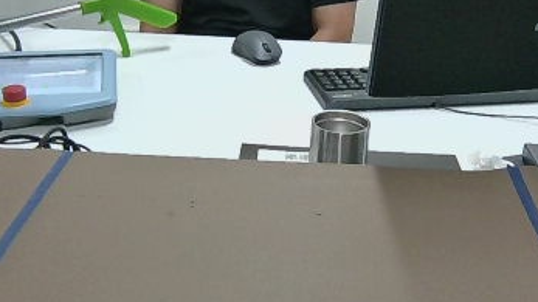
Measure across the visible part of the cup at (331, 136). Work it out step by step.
Actual size: about 5.1 cm
Opposite edges: (311, 135), (365, 139)
Size in the image = sqrt((365 - 311)^2 + (139 - 135)^2) = 54 px
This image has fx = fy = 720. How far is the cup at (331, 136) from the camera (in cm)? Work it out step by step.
Depth = focal length * actual size / size in the image = 720 * 5.1 / 54 = 68.0 cm
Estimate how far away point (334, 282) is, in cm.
48.4
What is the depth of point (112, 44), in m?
1.20
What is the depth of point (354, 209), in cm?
57.4
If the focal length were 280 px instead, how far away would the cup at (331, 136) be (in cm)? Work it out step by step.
Depth = focal length * actual size / size in the image = 280 * 5.1 / 54 = 26.4 cm
